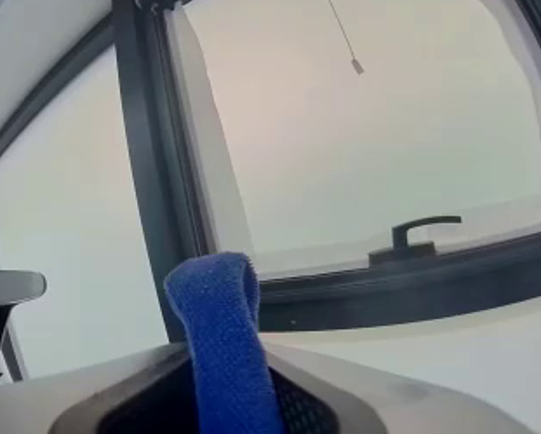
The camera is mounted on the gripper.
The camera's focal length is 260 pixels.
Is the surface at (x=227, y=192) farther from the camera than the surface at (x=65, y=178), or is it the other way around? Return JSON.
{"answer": "surface at (x=65, y=178)"}
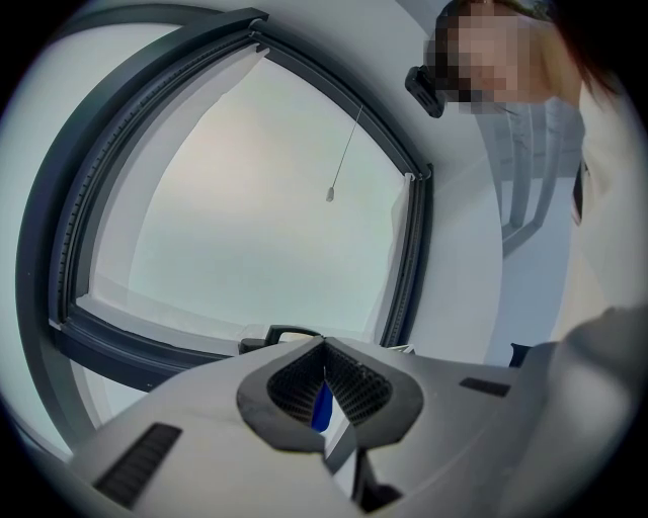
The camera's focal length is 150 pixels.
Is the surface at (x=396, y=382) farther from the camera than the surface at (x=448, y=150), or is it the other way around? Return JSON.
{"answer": "surface at (x=448, y=150)"}
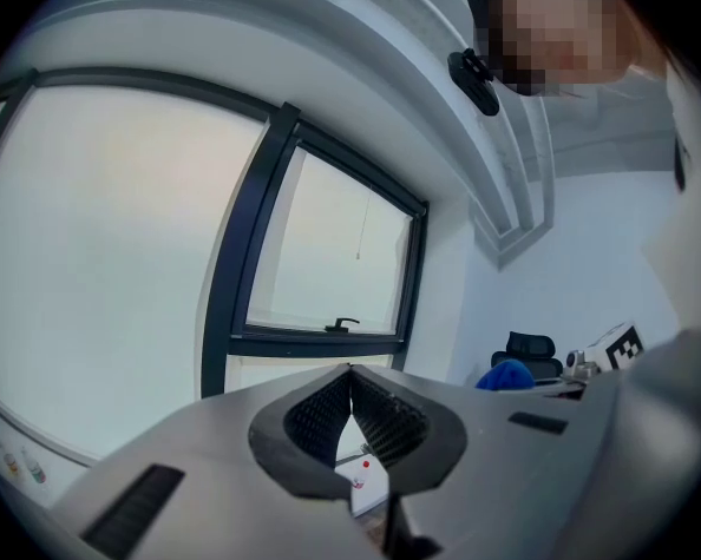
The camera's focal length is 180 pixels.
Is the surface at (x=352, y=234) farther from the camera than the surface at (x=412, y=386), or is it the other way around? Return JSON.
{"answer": "surface at (x=352, y=234)"}
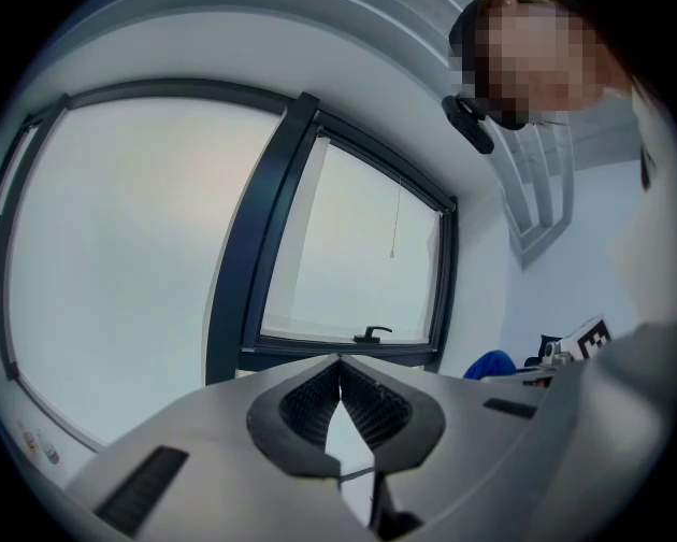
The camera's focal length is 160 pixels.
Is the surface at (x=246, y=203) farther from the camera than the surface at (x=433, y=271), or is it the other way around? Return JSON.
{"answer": "surface at (x=433, y=271)"}
